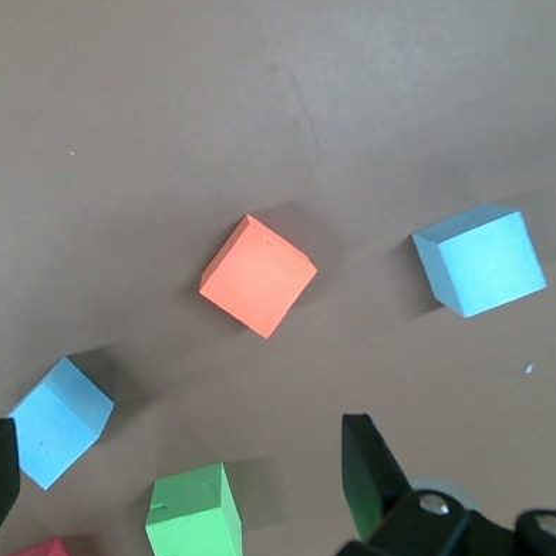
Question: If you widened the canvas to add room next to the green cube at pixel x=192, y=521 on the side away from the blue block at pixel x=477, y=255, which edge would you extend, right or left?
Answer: left

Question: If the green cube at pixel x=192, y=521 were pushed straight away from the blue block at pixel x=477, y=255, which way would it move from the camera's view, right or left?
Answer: left

